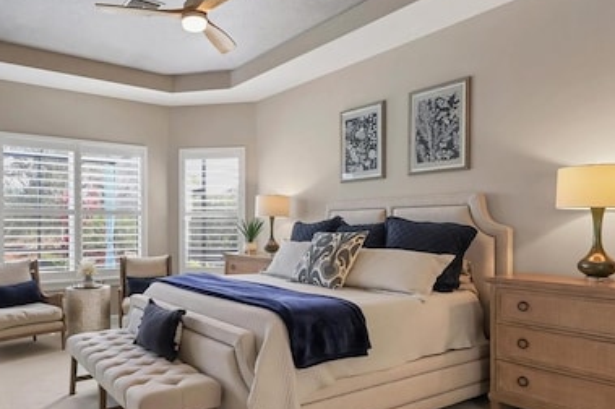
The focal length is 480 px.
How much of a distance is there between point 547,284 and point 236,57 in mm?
3793

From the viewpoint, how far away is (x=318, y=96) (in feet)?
18.1

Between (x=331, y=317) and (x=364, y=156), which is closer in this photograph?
(x=331, y=317)

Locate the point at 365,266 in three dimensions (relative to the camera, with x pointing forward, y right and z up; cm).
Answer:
(371, 41, -48)

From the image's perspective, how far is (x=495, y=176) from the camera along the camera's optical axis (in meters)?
4.01

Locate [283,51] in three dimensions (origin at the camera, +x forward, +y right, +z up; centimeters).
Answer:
(502, -28, 159)

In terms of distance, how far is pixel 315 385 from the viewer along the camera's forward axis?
2.58m

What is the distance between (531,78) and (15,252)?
17.2 feet

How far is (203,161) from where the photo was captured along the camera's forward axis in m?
6.31

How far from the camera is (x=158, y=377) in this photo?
2544mm

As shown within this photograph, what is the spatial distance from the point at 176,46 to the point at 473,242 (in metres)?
3.38

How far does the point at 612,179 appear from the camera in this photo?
9.97ft

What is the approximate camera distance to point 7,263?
15.0ft

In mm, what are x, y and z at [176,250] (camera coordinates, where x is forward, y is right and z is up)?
(6256, -1796, -627)

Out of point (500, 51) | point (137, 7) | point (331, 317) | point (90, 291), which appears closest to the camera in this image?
point (331, 317)

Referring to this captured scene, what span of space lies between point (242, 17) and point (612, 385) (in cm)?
376

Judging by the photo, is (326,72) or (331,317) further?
(326,72)

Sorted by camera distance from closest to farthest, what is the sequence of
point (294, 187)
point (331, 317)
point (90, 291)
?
point (331, 317) → point (90, 291) → point (294, 187)

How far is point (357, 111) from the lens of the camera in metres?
5.03

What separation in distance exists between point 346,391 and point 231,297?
87cm

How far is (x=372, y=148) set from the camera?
490cm

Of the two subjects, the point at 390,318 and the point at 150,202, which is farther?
the point at 150,202

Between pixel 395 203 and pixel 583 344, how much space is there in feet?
6.37
